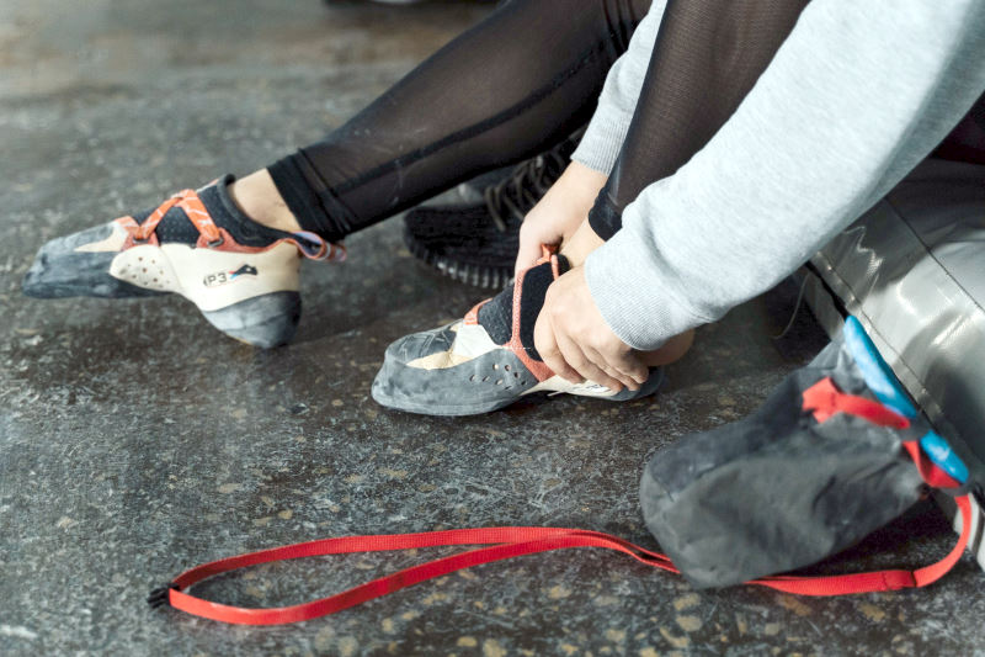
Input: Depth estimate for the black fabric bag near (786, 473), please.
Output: The camera is 95.9 cm from the black fabric bag near (786, 473).
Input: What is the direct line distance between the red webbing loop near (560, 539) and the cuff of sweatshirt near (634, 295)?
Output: Looks like 19.0 cm.
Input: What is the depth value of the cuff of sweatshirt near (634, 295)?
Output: It's about 99.8 cm away.
